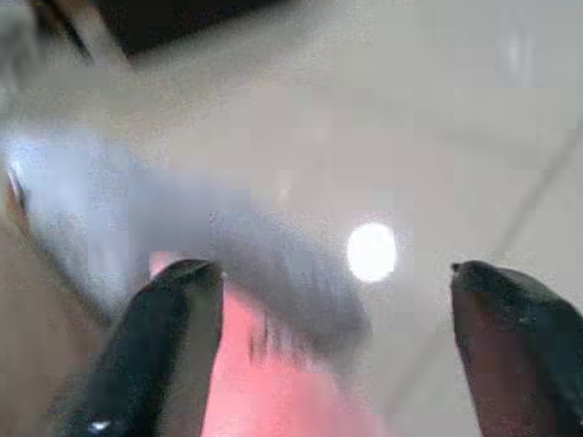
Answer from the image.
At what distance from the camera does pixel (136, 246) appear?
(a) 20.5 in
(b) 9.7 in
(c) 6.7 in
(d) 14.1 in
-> d
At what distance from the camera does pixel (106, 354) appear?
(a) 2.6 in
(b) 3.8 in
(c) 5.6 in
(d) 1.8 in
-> a
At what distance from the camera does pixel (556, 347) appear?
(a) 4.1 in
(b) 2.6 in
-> b
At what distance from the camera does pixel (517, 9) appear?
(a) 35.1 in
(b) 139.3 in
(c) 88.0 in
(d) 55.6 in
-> a
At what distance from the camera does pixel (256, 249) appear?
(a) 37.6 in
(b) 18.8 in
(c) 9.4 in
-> b
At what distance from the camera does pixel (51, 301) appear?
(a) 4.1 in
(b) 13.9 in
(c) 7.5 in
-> b
